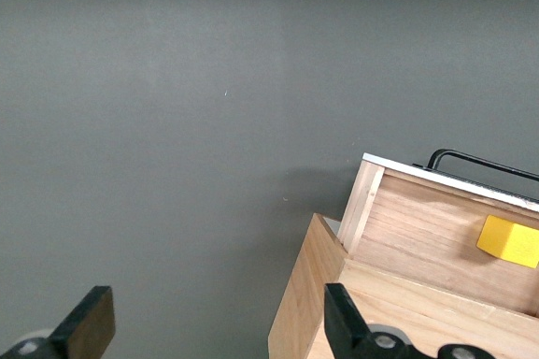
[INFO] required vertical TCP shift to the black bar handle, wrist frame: up: 2.4 in
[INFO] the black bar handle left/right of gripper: right
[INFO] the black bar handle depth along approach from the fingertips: 11.8 in
